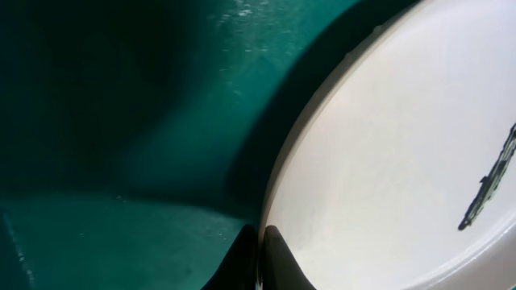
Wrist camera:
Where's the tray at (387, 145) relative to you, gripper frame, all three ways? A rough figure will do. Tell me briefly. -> Looks like 0.05 m to the right, 0.03 m up and 0.02 m forward.
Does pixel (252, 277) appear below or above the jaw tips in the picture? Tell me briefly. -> Pixel (252, 277) appears below the jaw tips in the picture.
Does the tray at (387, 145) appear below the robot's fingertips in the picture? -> No.
